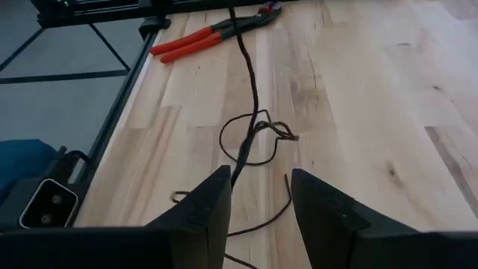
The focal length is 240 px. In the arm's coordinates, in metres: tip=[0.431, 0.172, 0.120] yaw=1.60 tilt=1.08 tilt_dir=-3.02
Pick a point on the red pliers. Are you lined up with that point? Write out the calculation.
Red pliers: at (211, 36)
Going straight down, the gripper lands at: (276, 252)
Error right in the image ≈ -0.076 m
Error up in the image ≈ 0.329 m
Image right, in the arm's axes = (cos(yaw), sin(yaw)) = (cos(1.60), sin(1.60)) = (-0.029, 1.000)
Image up, in the arm's axes = (-sin(yaw), cos(yaw)) = (-1.000, -0.029)
Move = error right * image right + error up * image up = -0.076 * (-0.029, 1.000) + 0.329 * (-1.000, -0.029) = (-0.327, -0.086) m
Target = tip + move = (0.431, 0.172) + (-0.327, -0.086) = (0.104, 0.086) m
Distance to move = sqrt((-0.327)^2 + (-0.086)^2) = 0.338 m
Lined up (within 0.02 m)? 0.338 >= 0.02, so no
